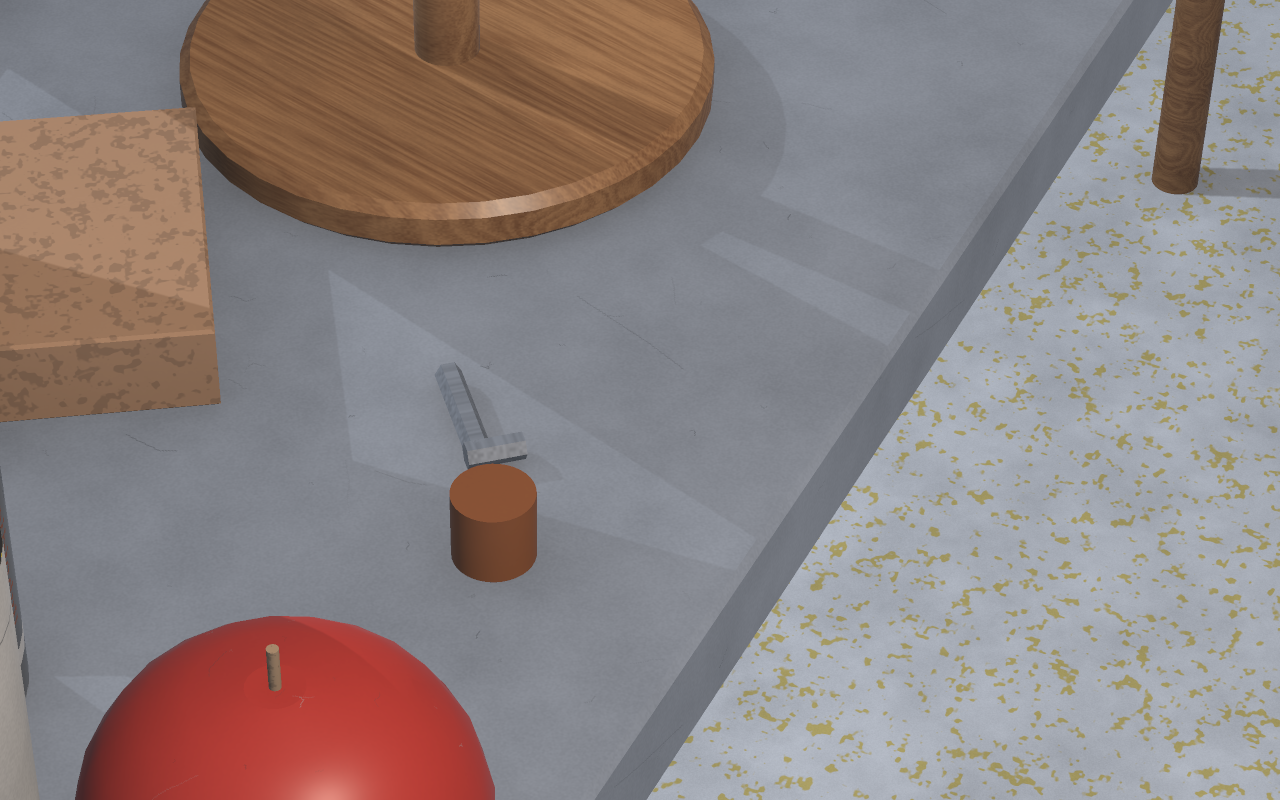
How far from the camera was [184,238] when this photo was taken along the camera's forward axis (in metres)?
0.860

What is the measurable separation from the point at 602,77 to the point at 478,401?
0.397 ft

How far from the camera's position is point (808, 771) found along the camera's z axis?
1740mm

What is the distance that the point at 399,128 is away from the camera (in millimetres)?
913

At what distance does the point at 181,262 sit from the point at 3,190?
5.5 centimetres

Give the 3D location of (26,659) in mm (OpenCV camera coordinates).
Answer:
(-135, 57, 767)

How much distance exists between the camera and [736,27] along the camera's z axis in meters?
0.974

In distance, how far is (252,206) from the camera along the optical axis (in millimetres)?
909

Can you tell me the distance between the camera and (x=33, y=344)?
0.829m

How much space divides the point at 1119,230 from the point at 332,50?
1.196m

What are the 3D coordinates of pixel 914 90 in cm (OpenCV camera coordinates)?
(7.5, -8.5, 95.3)

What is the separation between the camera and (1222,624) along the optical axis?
1.824 m

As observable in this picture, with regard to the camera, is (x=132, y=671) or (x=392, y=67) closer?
(x=132, y=671)

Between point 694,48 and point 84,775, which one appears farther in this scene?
point 694,48

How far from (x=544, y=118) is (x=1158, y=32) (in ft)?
4.510

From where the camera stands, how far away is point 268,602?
79.7 centimetres

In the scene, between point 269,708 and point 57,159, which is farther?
point 57,159

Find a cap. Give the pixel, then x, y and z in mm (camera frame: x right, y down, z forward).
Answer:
(493, 522), at (-33, 28, 791)
